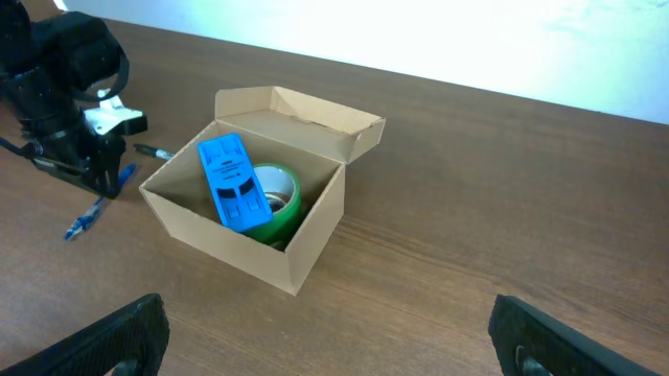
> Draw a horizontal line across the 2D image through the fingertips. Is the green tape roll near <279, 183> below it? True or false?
False
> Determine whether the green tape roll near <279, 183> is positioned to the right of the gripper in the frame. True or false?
False
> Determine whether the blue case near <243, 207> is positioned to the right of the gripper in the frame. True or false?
False
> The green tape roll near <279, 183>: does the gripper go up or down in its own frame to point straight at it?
down
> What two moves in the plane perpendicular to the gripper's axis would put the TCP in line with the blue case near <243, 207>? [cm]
9.9 to the left and 10.4 down
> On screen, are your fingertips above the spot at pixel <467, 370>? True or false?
True
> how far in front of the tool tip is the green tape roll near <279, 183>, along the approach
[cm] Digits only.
32.1
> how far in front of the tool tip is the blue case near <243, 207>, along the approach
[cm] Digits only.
25.6
